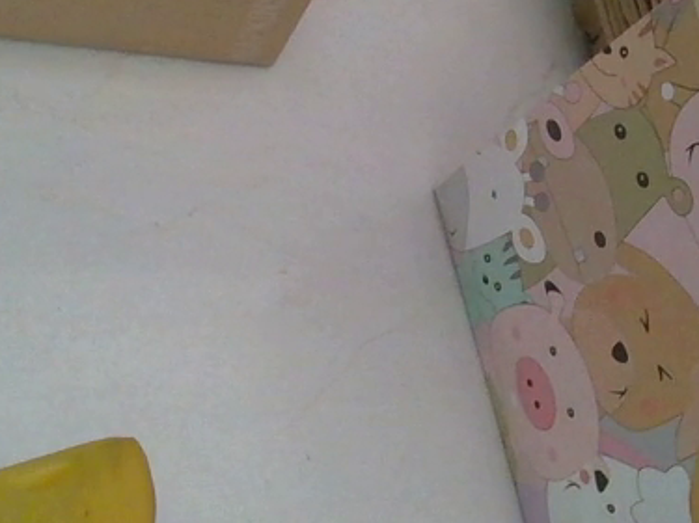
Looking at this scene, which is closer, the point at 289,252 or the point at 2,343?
the point at 2,343

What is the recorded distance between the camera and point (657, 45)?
210 mm

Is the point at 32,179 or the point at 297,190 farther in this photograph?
the point at 297,190

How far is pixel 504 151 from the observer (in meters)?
0.29

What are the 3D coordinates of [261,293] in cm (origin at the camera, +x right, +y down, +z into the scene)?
(-3.4, 1.2, 29.5)

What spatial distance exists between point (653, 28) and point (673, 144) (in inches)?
1.41

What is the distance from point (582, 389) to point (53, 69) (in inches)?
9.21

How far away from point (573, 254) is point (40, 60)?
215 mm

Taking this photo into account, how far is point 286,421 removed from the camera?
0.933 ft

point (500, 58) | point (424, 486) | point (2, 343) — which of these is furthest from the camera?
point (500, 58)

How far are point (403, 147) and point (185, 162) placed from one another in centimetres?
10.1

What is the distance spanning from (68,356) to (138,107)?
0.10 metres

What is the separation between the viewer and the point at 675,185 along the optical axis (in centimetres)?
21.4

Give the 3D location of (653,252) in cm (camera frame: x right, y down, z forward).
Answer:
(9.7, -0.3, 22.7)

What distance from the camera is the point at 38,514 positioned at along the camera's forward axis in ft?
0.25

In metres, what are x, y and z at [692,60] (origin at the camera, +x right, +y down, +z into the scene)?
(0.099, -0.058, 0.200)

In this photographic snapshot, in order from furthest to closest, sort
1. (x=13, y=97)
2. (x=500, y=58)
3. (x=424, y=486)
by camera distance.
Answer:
(x=500, y=58), (x=424, y=486), (x=13, y=97)

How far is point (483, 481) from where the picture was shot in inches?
12.19

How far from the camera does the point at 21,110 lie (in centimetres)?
27.7

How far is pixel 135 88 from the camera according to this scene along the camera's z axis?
0.30 m

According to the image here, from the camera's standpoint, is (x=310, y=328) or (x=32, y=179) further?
(x=310, y=328)

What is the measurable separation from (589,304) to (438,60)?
0.537 feet

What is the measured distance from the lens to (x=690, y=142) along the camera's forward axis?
0.676 ft
